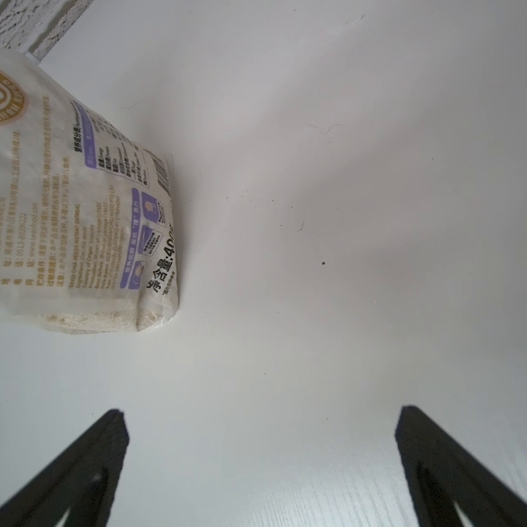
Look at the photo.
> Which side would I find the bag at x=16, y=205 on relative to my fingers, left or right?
From what I can see, left.
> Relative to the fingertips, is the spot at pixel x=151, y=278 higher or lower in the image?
The spot at pixel x=151, y=278 is higher in the image.
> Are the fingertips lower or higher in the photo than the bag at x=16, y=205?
In the photo, the fingertips appear lower than the bag at x=16, y=205.
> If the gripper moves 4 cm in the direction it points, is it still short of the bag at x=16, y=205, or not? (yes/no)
Yes
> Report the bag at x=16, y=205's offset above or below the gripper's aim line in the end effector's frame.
It's 4.1 cm up in the gripper's frame.
